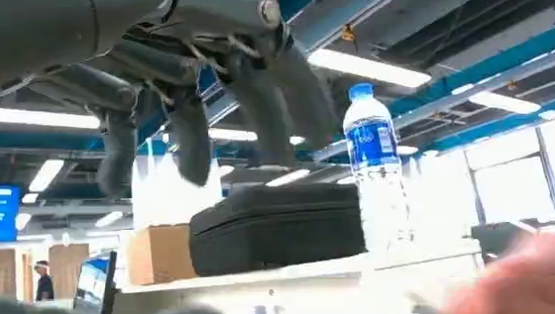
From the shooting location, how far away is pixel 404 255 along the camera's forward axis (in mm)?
455

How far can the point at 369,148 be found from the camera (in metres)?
0.534

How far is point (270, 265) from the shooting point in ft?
1.914

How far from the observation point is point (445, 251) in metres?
0.497

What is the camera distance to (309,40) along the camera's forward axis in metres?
3.310

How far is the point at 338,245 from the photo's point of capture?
0.624 m

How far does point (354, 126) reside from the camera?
21.76 inches
